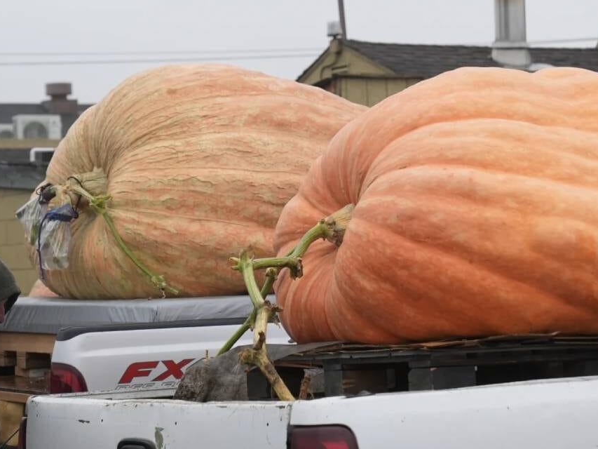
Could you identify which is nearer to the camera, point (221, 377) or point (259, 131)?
point (221, 377)

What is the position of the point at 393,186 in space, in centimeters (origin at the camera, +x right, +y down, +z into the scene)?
(29, -12, 384)

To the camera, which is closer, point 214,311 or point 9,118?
point 214,311

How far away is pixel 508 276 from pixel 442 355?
1.05ft

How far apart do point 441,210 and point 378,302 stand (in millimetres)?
348

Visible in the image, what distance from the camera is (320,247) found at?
4.36 m

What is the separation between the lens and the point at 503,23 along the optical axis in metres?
18.8

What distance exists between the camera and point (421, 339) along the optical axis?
3.83 m

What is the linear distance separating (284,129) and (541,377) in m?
2.62

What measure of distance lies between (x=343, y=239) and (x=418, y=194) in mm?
389

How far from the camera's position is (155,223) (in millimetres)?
5927

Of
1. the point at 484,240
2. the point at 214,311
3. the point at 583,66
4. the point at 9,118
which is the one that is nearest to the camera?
the point at 484,240

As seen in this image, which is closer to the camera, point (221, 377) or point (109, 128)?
point (221, 377)

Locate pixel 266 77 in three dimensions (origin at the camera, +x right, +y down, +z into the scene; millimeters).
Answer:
(-170, -759, 6511)

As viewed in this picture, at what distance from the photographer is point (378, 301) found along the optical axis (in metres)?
3.81

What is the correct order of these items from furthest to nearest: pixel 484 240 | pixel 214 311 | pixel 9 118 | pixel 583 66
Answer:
pixel 9 118
pixel 583 66
pixel 214 311
pixel 484 240

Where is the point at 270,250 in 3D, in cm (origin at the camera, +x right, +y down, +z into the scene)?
(-13, 12, 591)

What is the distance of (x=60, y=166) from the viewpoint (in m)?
6.69

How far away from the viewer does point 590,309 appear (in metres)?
3.71

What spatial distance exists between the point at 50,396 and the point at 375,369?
117 centimetres

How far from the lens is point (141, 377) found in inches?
201

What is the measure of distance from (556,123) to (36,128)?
3427cm

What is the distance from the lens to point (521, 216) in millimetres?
3634
